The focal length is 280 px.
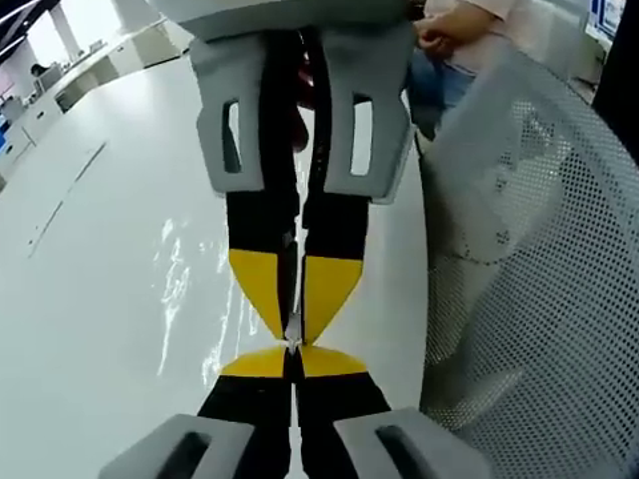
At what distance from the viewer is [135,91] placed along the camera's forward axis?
24.20 inches

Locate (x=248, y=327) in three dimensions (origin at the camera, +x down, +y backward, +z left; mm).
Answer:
(73, -218, 56)

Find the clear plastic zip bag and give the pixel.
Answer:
[205, 282]

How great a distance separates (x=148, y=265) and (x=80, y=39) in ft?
19.663

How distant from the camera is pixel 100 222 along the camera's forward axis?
1.019 ft

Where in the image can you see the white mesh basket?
[546,282]

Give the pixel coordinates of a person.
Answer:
(461, 8)

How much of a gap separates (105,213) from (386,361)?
0.396 metres

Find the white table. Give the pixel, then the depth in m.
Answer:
(69, 294), 0.248 m

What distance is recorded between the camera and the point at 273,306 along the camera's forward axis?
124mm

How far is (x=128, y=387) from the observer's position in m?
0.188

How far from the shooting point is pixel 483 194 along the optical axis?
0.680 feet

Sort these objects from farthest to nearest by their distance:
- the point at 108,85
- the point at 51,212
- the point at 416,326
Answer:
the point at 108,85, the point at 51,212, the point at 416,326

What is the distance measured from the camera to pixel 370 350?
0.650ft

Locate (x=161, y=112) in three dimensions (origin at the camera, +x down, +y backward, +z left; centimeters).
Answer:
(-25.9, -47.3, 32.1)

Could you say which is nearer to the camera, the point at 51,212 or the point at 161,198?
the point at 161,198

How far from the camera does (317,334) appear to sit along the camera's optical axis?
123 millimetres

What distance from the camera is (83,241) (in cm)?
29.6

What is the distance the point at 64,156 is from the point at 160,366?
65.8cm

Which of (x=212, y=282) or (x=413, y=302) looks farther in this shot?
(x=212, y=282)

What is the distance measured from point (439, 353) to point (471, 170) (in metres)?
0.158
